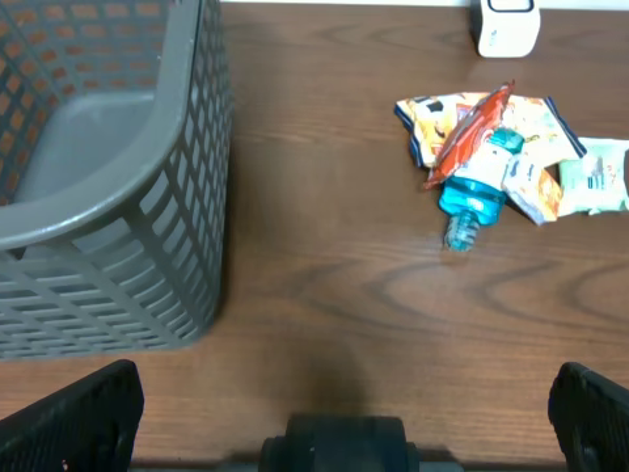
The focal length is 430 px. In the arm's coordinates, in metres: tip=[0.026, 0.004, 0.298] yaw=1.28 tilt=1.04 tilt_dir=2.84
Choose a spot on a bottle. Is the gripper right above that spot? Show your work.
Bottle: at (473, 201)
Where the gripper would land: below the picture
Error right in the picture ≈ 0.152 m
Error up in the picture ≈ 0.271 m
Picture right, in the arm's axes = (cos(yaw), sin(yaw)) = (cos(1.28), sin(1.28)) = (0.287, 0.958)
Picture up, in the arm's axes = (-sin(yaw), cos(yaw)) = (-0.958, 0.287)
Move = error right × picture right + error up × picture up = 0.152 × (0.287, 0.958) + 0.271 × (-0.958, 0.287) = (-0.216, 0.223) m
Target = tip + move = (0.026, 0.004) + (-0.216, 0.223) = (-0.190, 0.227) m
Length of the move = √((-0.216)² + 0.223²) = 0.310 m
Lined up (within 0.02 m)? 0.310 ≥ 0.02, so no
